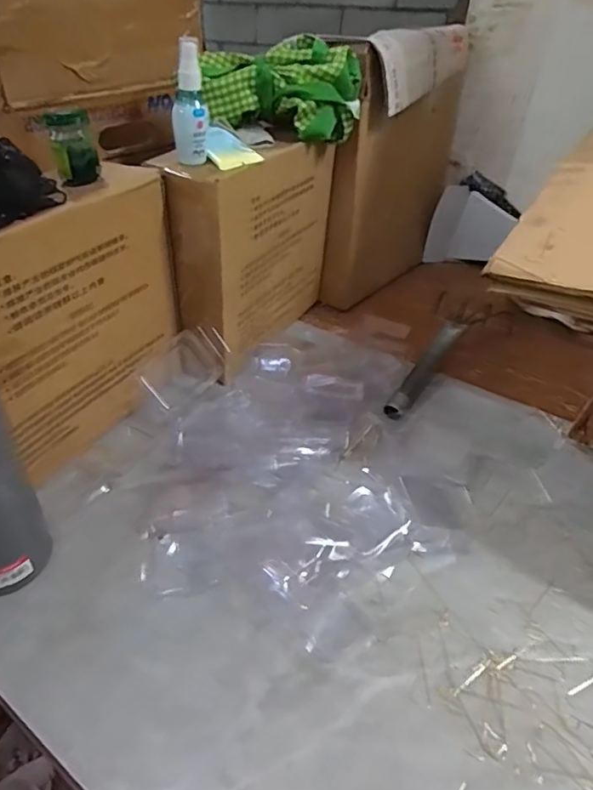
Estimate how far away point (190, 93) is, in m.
0.55
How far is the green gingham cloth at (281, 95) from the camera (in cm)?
66.9
